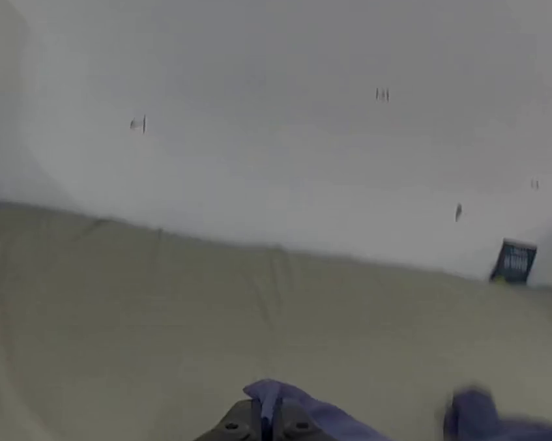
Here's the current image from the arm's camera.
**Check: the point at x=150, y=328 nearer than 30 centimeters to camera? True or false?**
False.

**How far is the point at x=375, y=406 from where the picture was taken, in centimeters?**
Approximately 46.0 centimeters.

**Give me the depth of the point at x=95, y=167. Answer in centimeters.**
Approximately 102.2 centimeters.

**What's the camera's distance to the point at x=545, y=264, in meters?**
Approximately 1.180 meters.

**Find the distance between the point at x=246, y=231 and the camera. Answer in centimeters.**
Approximately 110.2 centimeters.

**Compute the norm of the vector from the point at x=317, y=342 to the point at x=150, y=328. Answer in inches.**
Approximately 10.6 inches.

